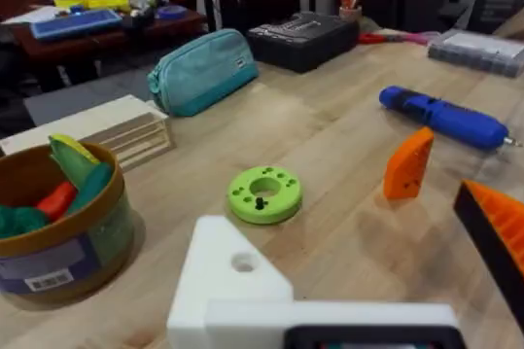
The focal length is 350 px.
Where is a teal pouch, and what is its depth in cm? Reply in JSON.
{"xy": [199, 73], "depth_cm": 60.6}
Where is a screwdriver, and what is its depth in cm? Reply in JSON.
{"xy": [463, 123], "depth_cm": 50.7}
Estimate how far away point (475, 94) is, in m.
0.652
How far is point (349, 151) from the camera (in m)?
0.515
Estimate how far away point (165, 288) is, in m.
0.336
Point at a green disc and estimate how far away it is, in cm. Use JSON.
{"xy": [260, 184], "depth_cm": 43.9}
